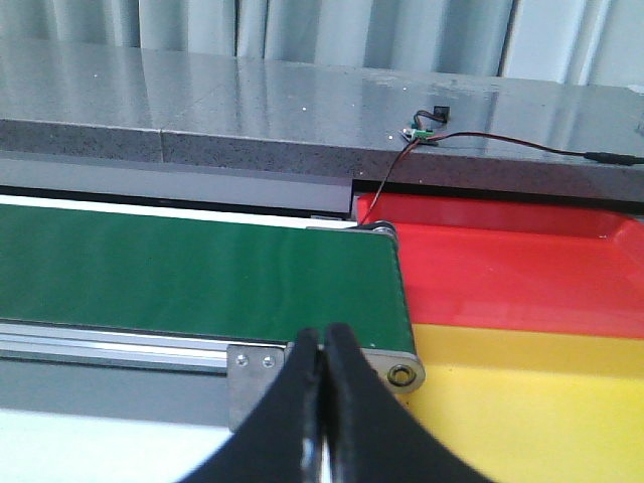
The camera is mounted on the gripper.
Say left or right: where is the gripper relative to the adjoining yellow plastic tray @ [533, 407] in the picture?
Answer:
Left.
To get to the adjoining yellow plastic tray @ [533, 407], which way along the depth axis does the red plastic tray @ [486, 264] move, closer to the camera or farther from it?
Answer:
Closer.
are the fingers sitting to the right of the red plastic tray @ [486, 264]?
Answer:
No.
